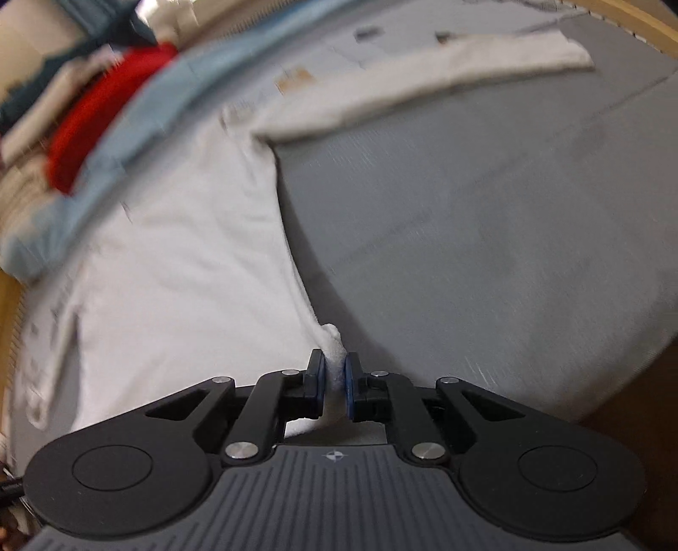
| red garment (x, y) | (101, 118) |
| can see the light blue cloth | True. |
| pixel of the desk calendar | Not found. |
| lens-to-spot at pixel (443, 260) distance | 206mm. |
